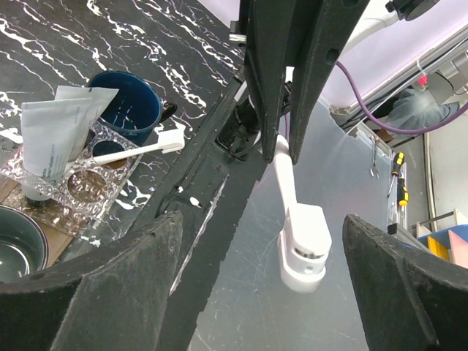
- From the wrist camera view, how far is the dark blue mug at (136, 111) from the fingertips?
A. 28.3 inches
B. 14.2 inches
- B
- Figure out whether the toothbrush at (171, 140) lies left or right of the hand.
A. right
B. left
- B
- Robot, how far are your fingertips from the white toothpaste tube at (53, 118)?
A. 3.8 inches
B. 8.1 inches
C. 16.9 inches
- B
- How far must you still advance to be level with the toothbrush at (171, 140)?
A. 6.9 inches
B. 3.2 inches
- A
